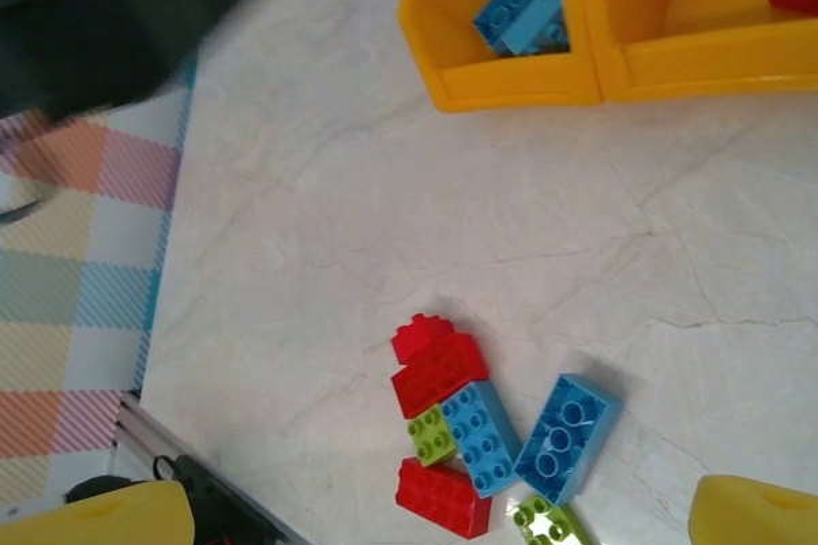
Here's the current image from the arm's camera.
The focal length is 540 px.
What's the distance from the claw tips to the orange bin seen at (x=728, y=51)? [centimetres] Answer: 23.5 centimetres
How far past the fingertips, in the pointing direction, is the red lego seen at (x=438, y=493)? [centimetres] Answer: 18.2 centimetres
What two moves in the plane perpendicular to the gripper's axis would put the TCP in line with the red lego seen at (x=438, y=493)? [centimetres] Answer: 0.3 centimetres right, 18.4 centimetres down
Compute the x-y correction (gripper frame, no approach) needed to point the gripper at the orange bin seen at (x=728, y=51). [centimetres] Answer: 12.6 centimetres right, 6.9 centimetres up
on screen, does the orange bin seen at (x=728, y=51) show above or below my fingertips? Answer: above
